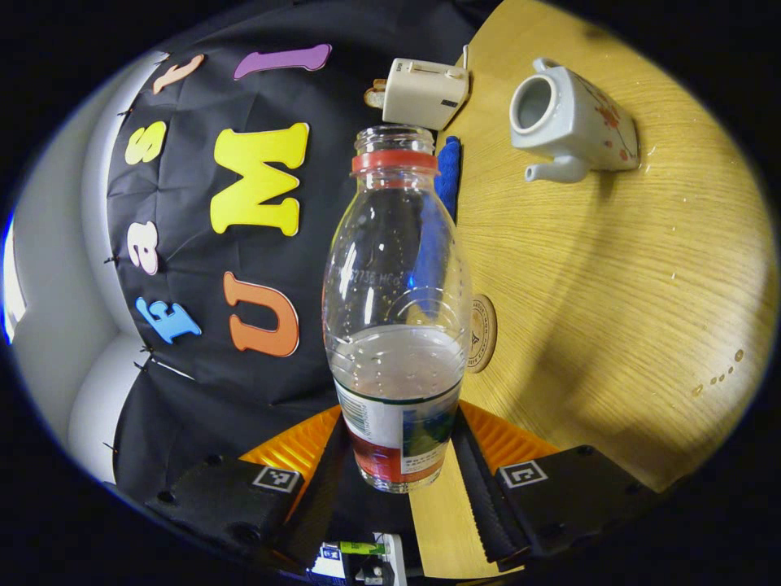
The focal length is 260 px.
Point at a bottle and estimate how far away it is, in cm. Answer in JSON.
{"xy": [398, 290], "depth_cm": 8.5}
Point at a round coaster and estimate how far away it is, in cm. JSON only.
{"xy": [485, 334], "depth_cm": 31.1}
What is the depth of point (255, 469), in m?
0.06
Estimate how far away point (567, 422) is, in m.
0.15
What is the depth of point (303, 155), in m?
0.51
